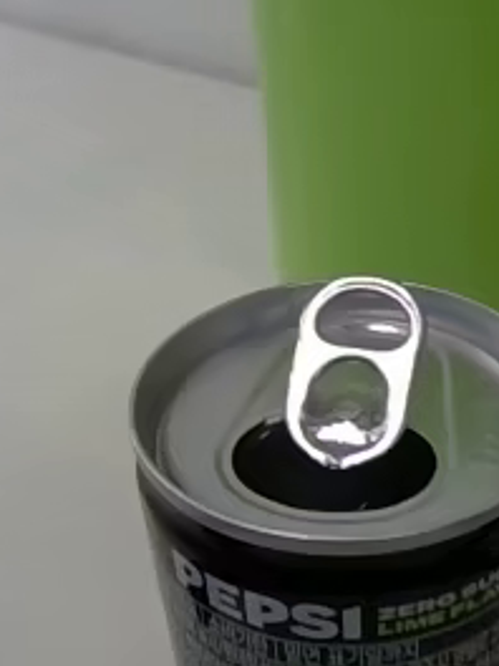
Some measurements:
camera depth of point <359, 654>: 10.4 cm.
depth reading for the can seen at <351, 654>: 10.4 cm.
measured depth of point <13, 293>: 35.0 cm.
front-most of point <492, 356>, point <81, 581>: Point <492, 356>.
point <490, 243> depth value: 23.3 cm.
Distance (the can seen at <351, 654>, point <490, 243>): 14.8 cm.
camera-to-point <407, 71> distance: 22.1 cm.
